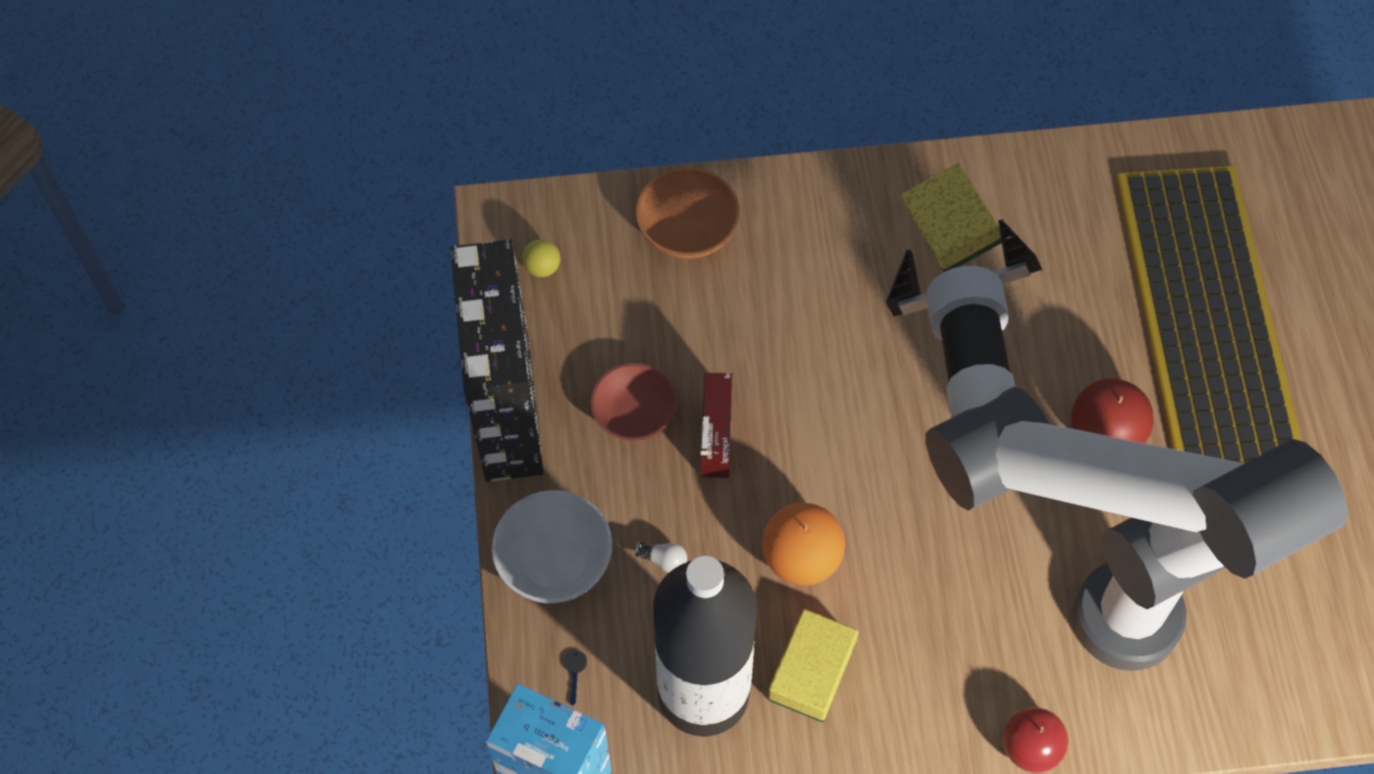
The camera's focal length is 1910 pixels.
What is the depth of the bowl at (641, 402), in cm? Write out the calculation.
True size ~ 8.7 cm
Opposite edges: (591, 402), (676, 402)
Size in pixels = 676 - 591 = 85 px
Distance from the camera = focal length * true size / size in pixels = 1910 * 8.7 / 85 = 195.5 cm
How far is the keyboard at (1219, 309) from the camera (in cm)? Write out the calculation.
True size ~ 13.2 cm
Opposite edges: (1145, 325), (1267, 300)
Size in pixels = sqrt((1267 - 1145)**2 + (325 - 300)**2) = 125 px
Distance from the camera = focal length * true size / size in pixels = 1910 * 13.2 / 125 = 201.7 cm
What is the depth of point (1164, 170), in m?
2.075
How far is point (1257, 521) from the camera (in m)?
1.438
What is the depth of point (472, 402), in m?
1.765
